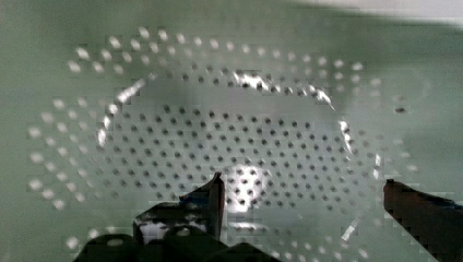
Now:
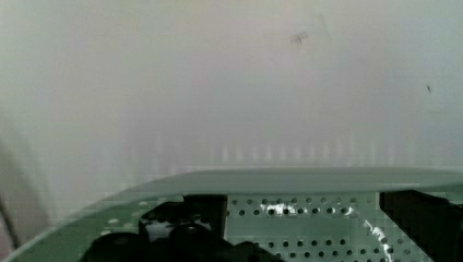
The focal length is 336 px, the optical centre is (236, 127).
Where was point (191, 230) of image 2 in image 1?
on the gripper
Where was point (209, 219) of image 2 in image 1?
on the gripper
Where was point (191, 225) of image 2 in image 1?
on the gripper
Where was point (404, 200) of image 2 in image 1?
on the gripper
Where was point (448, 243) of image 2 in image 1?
on the gripper
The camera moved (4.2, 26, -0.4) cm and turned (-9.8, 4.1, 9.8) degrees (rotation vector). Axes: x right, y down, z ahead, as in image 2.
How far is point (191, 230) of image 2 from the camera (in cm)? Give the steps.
Same point in image 1: it moves with the camera, so can't triangulate
Estimated depth ≈ 10.1 cm
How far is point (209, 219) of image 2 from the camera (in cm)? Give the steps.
Same point in image 1: it moves with the camera, so can't triangulate
Estimated depth ≈ 11.4 cm
